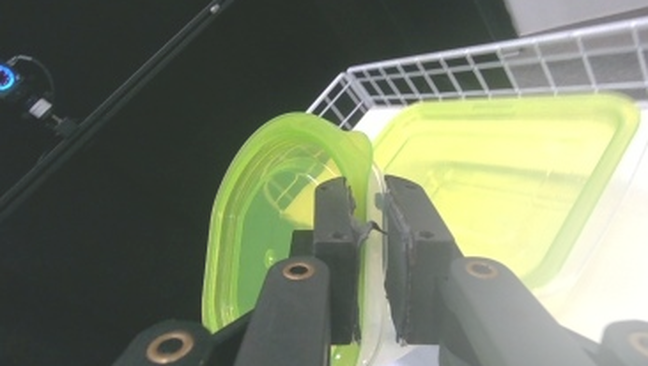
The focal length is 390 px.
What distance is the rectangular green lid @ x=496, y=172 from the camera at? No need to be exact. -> 8 inches
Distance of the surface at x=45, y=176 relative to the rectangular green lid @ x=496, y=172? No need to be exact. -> 43 inches
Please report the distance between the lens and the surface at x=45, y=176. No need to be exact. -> 38 inches
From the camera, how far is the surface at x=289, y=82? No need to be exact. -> 52 inches
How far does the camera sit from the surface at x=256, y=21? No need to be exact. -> 47 inches
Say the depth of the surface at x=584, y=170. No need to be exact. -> 6 inches
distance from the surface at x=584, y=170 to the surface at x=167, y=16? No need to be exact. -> 46 inches
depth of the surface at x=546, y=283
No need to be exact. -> 5 inches
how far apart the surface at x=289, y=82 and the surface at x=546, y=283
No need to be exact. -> 50 inches
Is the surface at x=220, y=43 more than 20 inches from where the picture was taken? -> Yes
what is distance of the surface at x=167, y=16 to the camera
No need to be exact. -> 42 inches
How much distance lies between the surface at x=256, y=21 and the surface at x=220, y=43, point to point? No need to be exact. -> 5 inches
